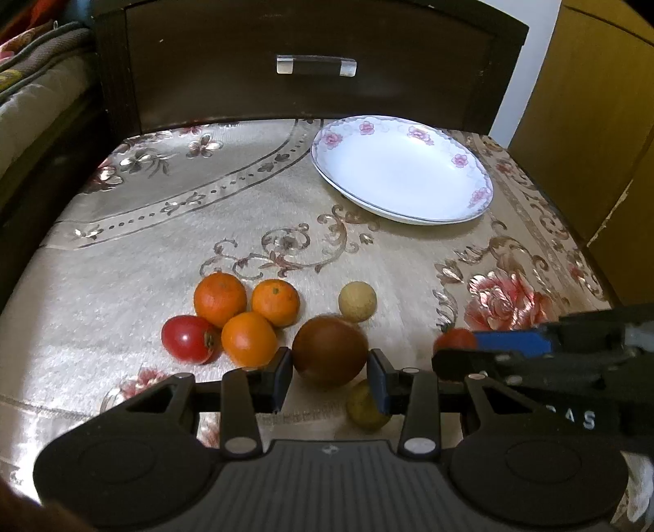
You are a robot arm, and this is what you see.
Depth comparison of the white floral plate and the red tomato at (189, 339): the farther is the white floral plate.
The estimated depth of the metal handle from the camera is 0.274 metres.
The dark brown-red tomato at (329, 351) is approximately 0.034 metres in width.
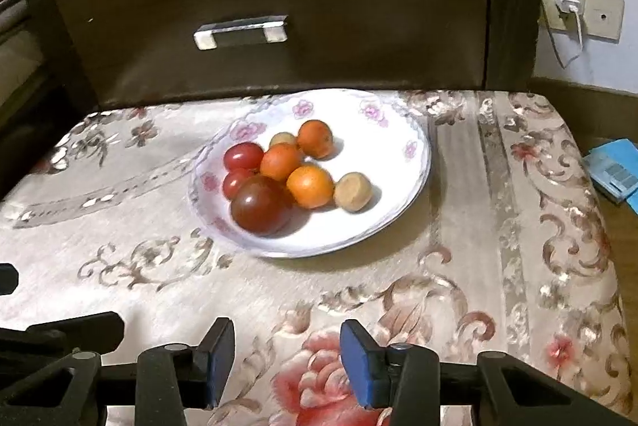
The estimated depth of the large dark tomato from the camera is 0.278 metres.
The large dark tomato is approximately 0.040 metres in width.
